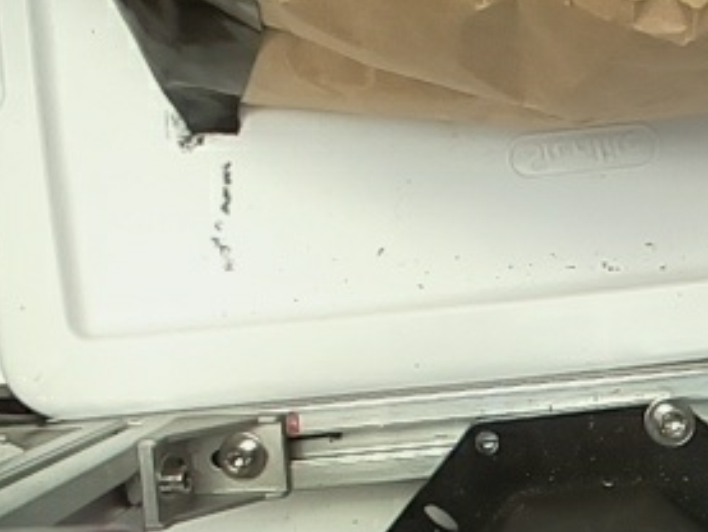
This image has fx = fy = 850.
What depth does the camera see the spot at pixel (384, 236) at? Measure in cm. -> 29.8 centimeters
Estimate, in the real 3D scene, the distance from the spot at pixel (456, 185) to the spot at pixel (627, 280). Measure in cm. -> 6.8 centimeters
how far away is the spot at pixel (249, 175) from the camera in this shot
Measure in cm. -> 30.6 centimeters
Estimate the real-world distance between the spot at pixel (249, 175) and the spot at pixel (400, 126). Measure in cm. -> 5.6 centimeters
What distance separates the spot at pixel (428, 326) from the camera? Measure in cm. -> 29.4 centimeters
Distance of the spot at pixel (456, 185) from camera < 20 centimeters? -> nope
